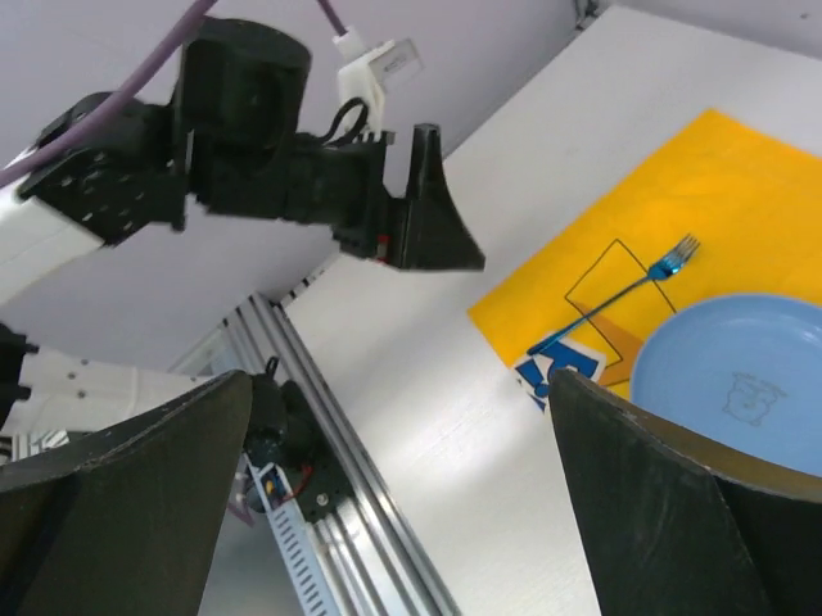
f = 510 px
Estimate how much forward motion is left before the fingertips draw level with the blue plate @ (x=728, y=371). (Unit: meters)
Looks like 0.172 m.
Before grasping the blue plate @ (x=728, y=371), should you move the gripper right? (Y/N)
Y.
